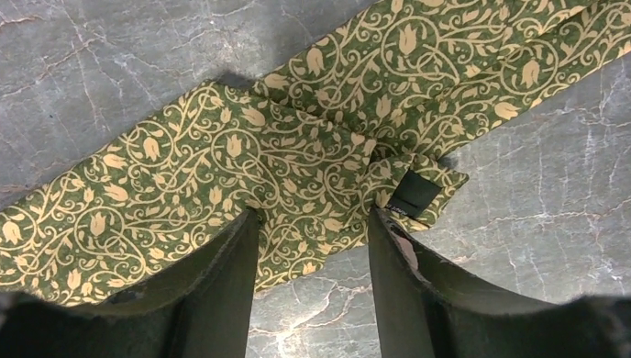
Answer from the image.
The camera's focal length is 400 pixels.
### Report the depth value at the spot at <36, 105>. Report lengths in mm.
144mm.

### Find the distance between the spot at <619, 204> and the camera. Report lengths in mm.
146mm.

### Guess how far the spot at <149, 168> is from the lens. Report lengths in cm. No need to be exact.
14cm.

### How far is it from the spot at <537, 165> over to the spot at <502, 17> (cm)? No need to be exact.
6cm.

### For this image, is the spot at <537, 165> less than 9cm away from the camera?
No.

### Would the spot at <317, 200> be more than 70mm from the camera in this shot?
Yes.

